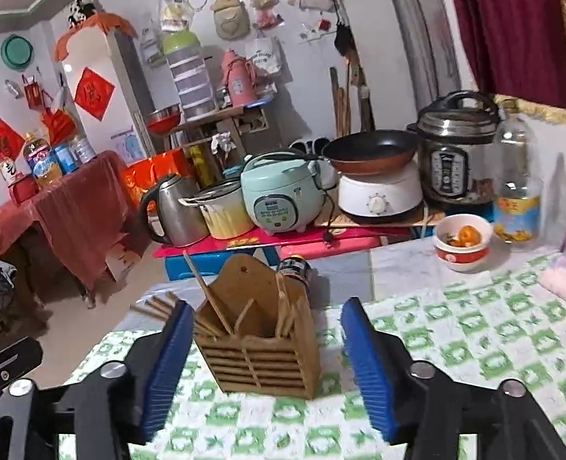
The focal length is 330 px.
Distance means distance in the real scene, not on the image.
Point (171, 40) lies at a distance from point (413, 109) of about 5.3 feet.
Measured from the camera, point (60, 103) is 7.3 feet away.
The distance from the camera to point (126, 103) is 6.6 feet.
Point (209, 119) and point (369, 283) differ in depth, and the closer of them is point (369, 283).
